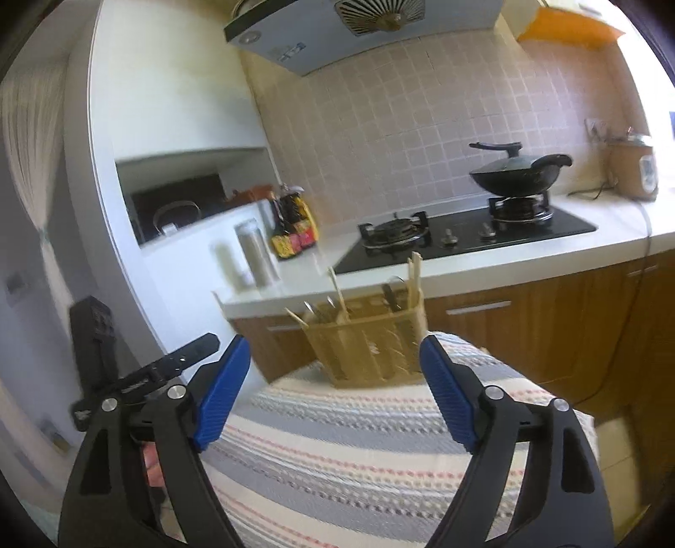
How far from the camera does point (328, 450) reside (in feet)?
1.047

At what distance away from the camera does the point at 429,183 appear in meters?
0.953

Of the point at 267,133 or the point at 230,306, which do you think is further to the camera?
the point at 267,133

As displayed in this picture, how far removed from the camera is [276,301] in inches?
25.65

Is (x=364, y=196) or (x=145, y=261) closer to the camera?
(x=145, y=261)

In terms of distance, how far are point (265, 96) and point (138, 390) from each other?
1275 mm

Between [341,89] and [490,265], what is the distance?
3.028 ft

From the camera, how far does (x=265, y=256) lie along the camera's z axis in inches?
28.83

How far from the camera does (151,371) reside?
0.147 metres

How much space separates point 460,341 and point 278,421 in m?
0.372

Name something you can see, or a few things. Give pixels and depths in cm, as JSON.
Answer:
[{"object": "yellow plastic utensil basket", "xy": [371, 350], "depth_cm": 37.7}, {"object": "striped cloth", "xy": [380, 455], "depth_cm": 28.5}]

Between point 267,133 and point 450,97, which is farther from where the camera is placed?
point 267,133

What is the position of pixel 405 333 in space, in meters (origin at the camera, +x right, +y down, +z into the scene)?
(0.096, 0.083, 0.350)

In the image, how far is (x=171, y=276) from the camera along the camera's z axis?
59.7 cm

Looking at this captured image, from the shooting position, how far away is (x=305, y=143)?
1.041 meters

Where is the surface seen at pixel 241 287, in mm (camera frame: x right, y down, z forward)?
(-320, 43, 827)

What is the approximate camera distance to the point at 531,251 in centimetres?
42.9

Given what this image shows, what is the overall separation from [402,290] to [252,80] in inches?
48.86
